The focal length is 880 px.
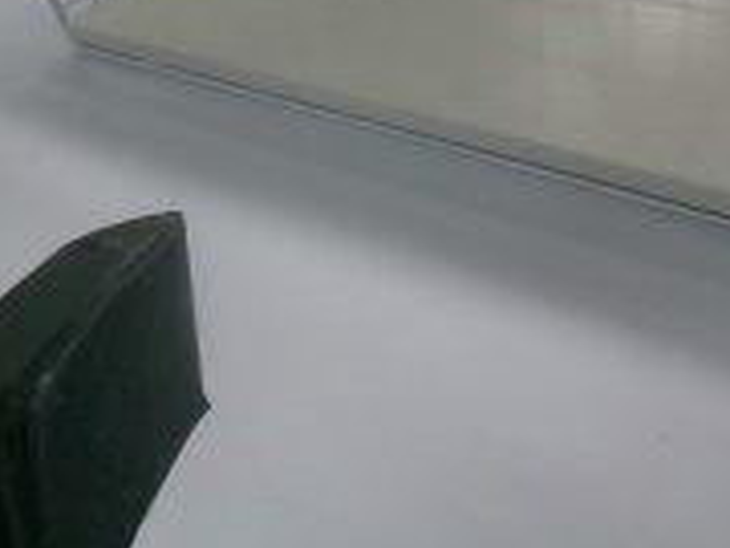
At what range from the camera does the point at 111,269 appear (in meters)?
0.085

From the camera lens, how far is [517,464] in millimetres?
205

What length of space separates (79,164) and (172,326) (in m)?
0.268

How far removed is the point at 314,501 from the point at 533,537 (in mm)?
52

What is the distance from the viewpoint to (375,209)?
288 mm

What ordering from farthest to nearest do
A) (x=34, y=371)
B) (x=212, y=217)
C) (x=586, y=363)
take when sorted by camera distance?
(x=212, y=217) > (x=586, y=363) > (x=34, y=371)

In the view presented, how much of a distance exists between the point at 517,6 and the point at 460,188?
10.9 centimetres

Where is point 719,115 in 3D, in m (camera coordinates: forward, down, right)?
(0.271, -0.051, 0.115)

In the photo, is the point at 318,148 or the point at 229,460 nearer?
the point at 229,460

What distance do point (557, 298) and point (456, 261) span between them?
0.035m

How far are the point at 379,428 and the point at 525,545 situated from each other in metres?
0.049

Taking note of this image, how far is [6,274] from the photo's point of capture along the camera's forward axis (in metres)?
0.302

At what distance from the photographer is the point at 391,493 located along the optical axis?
0.207 metres

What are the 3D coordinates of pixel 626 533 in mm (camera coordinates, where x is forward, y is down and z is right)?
(185, 56, 56)

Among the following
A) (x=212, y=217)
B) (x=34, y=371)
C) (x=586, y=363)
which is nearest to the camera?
(x=34, y=371)

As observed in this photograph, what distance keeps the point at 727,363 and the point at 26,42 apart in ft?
1.179

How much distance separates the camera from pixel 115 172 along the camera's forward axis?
1.100 feet

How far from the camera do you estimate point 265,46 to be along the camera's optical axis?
1.177 feet

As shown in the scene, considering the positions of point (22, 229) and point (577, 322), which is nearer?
point (577, 322)

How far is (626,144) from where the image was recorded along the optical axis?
26.7 centimetres

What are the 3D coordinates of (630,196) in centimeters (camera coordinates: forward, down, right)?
(26.5, -2.4, 8.3)

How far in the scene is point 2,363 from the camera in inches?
2.81
